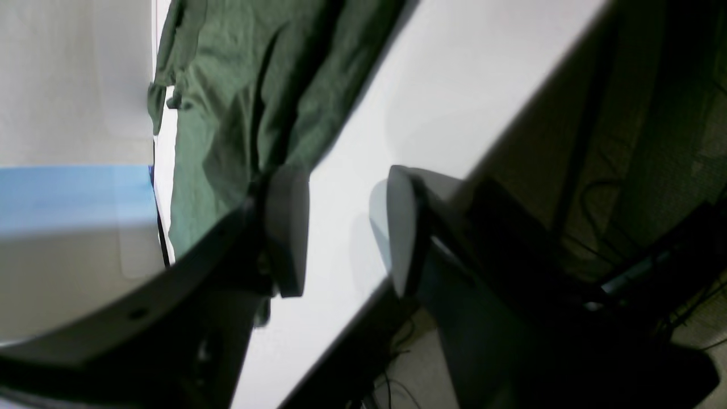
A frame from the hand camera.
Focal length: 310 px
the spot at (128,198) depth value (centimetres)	93.8
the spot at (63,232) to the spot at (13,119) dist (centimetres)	32.8
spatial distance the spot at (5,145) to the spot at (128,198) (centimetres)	31.5
